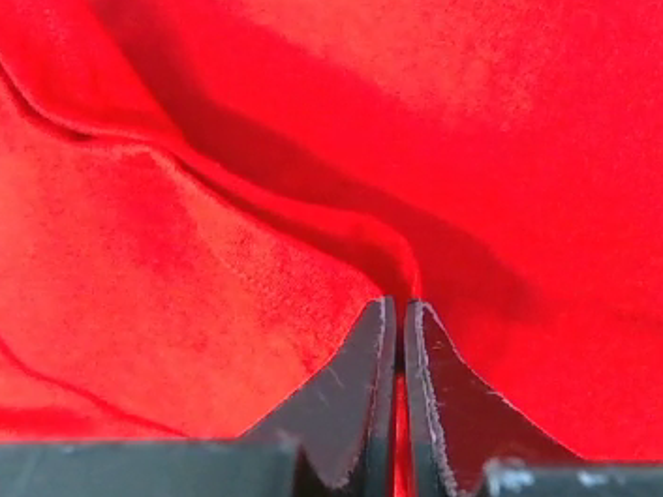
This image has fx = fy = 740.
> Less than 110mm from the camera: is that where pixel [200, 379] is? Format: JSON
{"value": false}
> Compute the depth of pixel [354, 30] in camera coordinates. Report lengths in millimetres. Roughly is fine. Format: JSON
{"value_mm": 186}
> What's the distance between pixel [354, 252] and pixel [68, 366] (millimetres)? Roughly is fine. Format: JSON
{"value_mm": 138}
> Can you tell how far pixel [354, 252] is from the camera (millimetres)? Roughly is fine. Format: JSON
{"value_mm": 187}
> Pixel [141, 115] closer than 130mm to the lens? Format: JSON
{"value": false}
